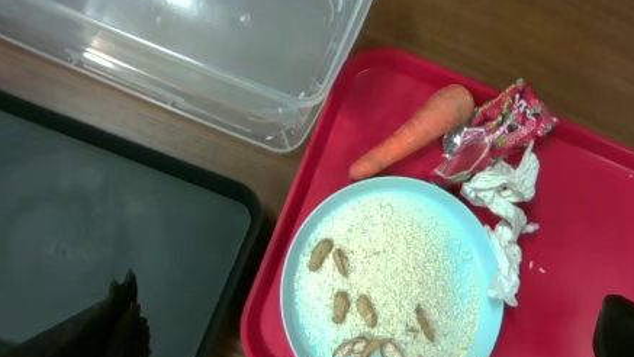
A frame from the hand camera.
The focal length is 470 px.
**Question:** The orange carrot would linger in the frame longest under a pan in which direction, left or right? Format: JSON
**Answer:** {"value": "right"}

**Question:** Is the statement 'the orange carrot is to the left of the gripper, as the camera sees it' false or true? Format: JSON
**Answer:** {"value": "false"}

